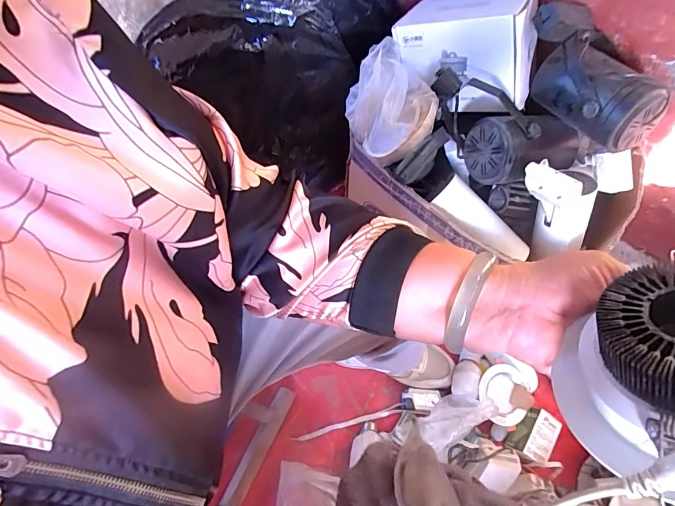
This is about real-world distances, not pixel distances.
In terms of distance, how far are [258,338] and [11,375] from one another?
9.38 inches

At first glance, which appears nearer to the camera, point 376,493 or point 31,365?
point 31,365

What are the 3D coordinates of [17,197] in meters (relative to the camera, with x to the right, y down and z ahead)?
(-0.127, -0.022, 0.174)

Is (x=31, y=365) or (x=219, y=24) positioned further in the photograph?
(x=219, y=24)

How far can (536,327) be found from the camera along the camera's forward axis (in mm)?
251

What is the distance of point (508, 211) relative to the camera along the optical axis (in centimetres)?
67.8

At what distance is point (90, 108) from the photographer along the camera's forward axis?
7.18 inches

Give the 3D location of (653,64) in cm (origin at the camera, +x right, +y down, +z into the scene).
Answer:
(46.4, -27.5, 56.1)

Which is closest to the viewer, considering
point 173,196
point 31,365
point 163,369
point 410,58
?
point 31,365

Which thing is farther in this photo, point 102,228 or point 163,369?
point 163,369

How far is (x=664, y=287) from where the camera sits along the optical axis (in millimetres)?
199

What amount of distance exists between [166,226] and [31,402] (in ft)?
0.297

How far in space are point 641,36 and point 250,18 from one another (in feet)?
1.991

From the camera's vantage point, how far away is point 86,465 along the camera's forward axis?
205 millimetres

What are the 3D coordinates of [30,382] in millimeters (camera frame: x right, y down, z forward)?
(-124, 53, 176)

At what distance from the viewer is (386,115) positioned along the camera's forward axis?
0.595m

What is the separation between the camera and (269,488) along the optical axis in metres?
0.707

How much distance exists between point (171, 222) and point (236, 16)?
2.084 feet

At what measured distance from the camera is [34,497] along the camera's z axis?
7.46 inches

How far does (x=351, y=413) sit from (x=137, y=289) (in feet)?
1.969

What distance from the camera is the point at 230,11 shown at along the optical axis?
70.2 centimetres

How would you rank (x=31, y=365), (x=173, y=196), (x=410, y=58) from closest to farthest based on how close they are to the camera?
(x=31, y=365) < (x=173, y=196) < (x=410, y=58)

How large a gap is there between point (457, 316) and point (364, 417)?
1.732 feet
